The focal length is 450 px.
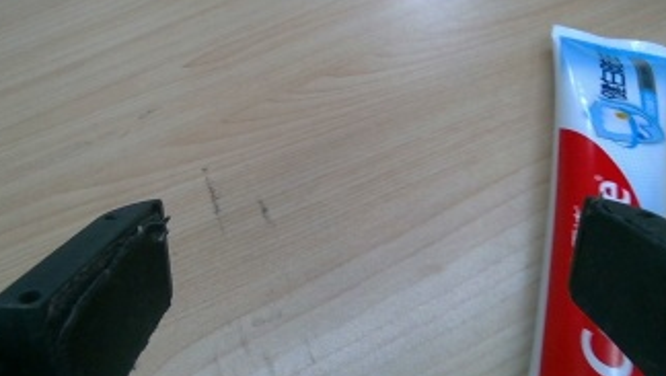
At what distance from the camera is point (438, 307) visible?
0.173 m

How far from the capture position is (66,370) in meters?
0.060

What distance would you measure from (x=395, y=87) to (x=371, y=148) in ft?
0.139

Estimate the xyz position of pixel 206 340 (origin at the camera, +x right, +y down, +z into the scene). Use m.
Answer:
(-0.051, 0.061, 0.176)

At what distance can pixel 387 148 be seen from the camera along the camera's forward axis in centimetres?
21.7

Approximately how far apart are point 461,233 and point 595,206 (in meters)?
0.101

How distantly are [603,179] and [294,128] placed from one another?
13.8 cm

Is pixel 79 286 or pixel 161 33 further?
pixel 161 33

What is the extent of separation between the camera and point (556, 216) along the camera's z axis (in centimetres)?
16.5

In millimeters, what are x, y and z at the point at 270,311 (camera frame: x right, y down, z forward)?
(-26, 50, 180)

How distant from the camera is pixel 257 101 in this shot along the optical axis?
243 mm

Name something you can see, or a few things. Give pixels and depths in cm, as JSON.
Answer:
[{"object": "toothpaste tube", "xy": [584, 163], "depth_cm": 16.9}]

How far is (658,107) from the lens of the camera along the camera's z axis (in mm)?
189

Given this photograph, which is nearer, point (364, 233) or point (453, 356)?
point (453, 356)

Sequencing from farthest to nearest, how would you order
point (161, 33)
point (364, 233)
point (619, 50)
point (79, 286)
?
point (161, 33), point (619, 50), point (364, 233), point (79, 286)

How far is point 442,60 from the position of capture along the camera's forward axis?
0.244 metres

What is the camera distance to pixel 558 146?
185 mm

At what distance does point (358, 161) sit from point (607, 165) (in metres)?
0.101
